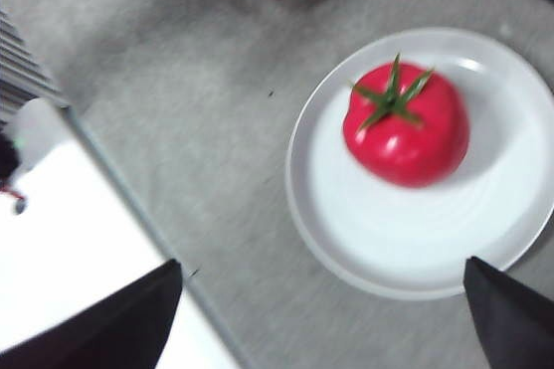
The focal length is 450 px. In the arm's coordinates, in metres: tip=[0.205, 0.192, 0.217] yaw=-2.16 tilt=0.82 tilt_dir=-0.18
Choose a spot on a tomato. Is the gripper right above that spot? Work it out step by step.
Tomato: at (407, 128)
Going straight down, the gripper lands at: (439, 310)
Gap right in the image ≈ 0.002 m
Gap up in the image ≈ 0.096 m
Image right, in the arm's axes = (cos(yaw), sin(yaw)) = (cos(-2.16), sin(-2.16)) = (-0.556, -0.831)
Image up, in the arm's axes = (-sin(yaw), cos(yaw)) = (0.831, -0.556)
Move = gap right · image right + gap up · image up = 0.002 · (-0.556, -0.831) + 0.096 · (0.831, -0.556) = (0.079, -0.055) m
Target = tip + move = (0.205, 0.192) + (0.079, -0.055) = (0.284, 0.137) m
Distance to move = √(0.079² + (-0.055)²) = 0.096 m
Lined up (within 0.02 m)? 0.096 ≥ 0.02, so no
